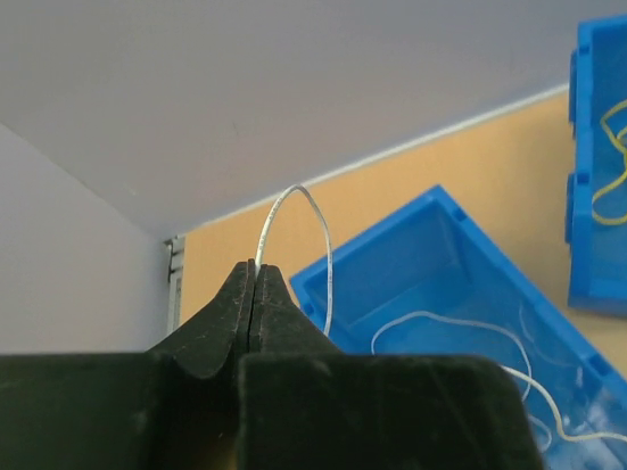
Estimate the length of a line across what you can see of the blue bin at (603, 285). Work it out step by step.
Physical size ≈ 24.7 cm
Edges: (601, 19), (601, 311)
Apparent size = 311 - 19 = 292 px
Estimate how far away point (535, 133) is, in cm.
48.1
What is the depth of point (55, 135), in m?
0.51
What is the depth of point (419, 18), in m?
0.42
